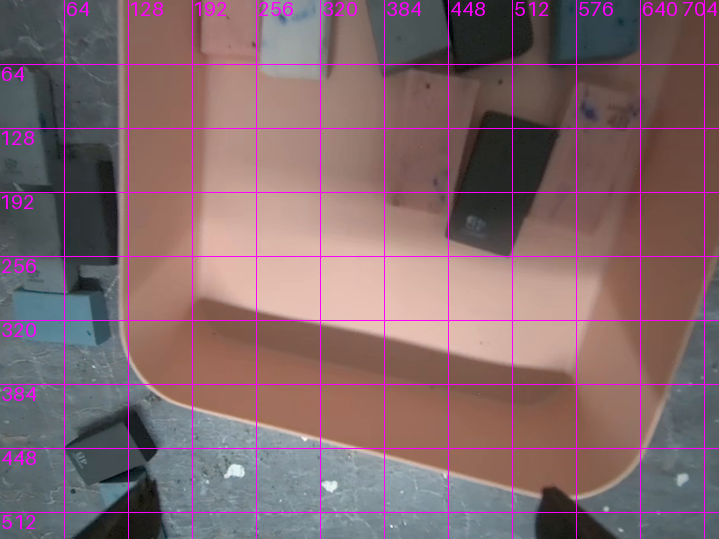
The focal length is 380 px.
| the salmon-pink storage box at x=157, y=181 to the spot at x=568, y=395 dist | 18.5 cm |
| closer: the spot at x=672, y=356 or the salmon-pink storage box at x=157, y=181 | the spot at x=672, y=356 |
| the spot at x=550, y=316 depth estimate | 16.2 cm |
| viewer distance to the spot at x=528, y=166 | 14.2 cm |
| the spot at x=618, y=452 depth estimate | 13.2 cm |
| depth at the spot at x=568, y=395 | 16.3 cm |
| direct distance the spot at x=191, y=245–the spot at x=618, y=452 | 18.2 cm |
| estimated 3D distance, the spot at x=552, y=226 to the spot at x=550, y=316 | 3.6 cm |
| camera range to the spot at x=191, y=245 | 17.0 cm |
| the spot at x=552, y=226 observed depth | 15.5 cm |
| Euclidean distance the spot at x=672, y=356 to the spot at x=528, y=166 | 7.4 cm |
